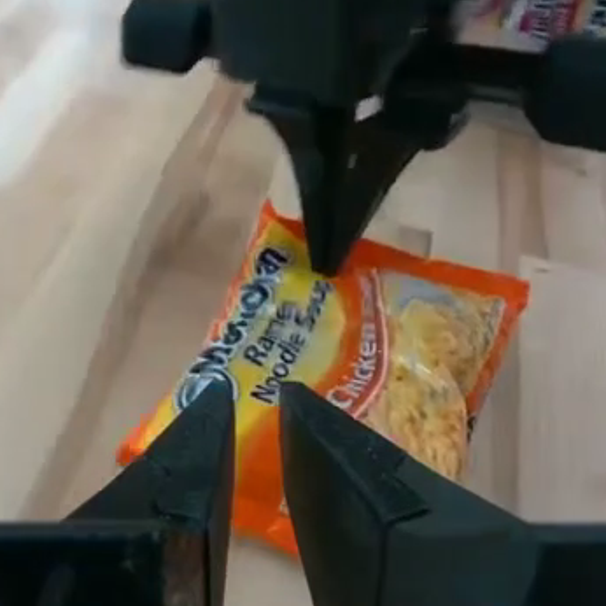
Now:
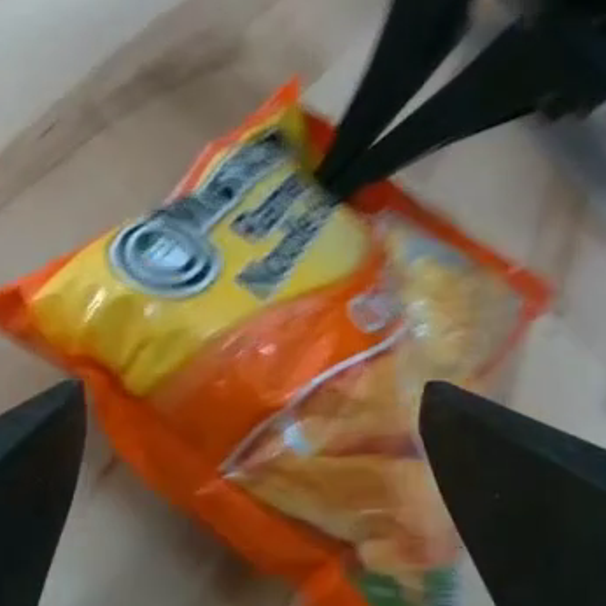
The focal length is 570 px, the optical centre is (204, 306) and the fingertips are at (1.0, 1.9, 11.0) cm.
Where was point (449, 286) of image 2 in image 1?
[435, 320]
